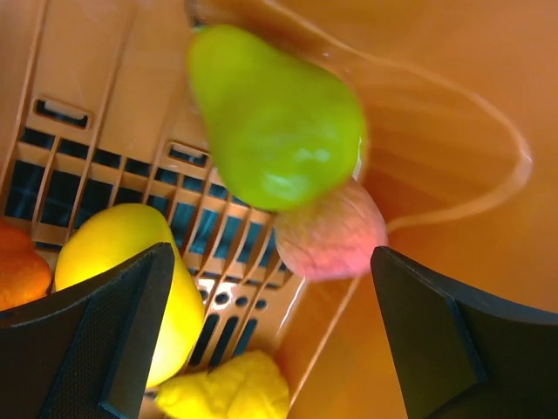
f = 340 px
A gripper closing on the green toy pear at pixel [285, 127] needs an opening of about 9cm.
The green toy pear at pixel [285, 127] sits 14cm from the camera.
